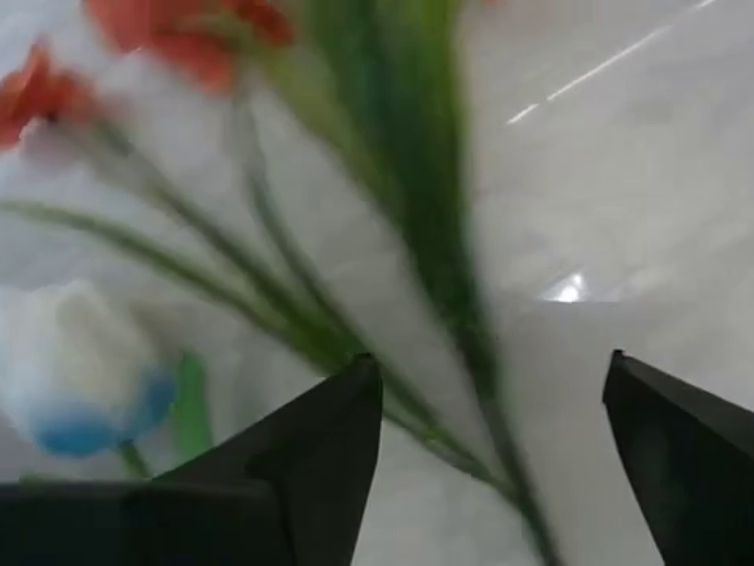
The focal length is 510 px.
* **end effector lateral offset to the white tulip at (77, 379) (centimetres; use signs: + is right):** -10.6
